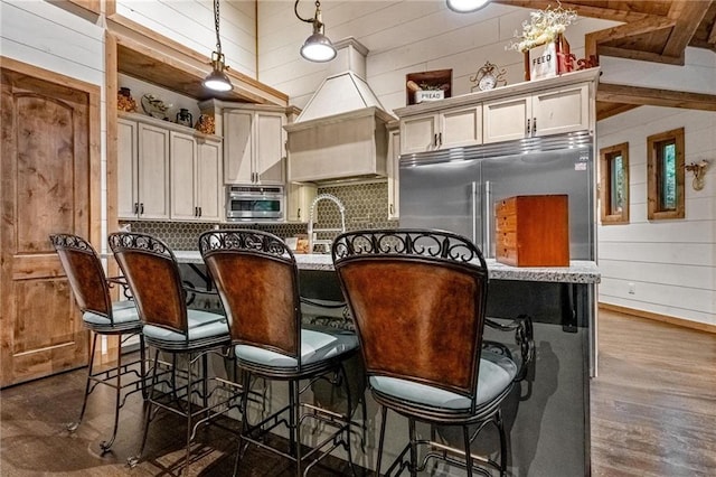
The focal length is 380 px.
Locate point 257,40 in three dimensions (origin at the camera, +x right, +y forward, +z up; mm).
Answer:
(-1492, 5734, 2942)

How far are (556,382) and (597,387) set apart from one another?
2049 millimetres

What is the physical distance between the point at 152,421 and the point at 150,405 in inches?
17.7

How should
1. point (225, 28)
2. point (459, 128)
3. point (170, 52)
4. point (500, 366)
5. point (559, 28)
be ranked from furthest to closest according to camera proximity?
1. point (225, 28)
2. point (170, 52)
3. point (459, 128)
4. point (559, 28)
5. point (500, 366)

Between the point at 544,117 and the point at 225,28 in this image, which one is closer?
the point at 544,117

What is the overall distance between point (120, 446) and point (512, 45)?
451 cm

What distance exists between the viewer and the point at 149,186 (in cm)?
405

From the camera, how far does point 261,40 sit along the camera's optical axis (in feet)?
18.7

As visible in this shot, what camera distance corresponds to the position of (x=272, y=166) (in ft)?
15.9

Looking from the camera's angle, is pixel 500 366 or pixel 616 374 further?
pixel 616 374

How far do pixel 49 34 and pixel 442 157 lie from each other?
3548 mm

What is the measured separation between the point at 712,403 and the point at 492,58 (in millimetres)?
3453

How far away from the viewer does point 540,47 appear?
3.08 metres

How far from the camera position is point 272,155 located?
487cm

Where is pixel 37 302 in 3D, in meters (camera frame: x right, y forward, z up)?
(-2.68, 3.21, -0.54)

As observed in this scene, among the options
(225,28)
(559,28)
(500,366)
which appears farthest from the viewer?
(225,28)

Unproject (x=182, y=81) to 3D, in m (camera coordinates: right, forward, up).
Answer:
(-2.02, 4.43, 1.81)

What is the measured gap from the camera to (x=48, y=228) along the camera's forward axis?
3283mm

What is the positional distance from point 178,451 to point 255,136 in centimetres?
370

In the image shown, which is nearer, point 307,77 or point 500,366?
point 500,366

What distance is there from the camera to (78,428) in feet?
7.63

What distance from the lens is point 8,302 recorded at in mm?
3045

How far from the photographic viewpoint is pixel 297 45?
5363mm
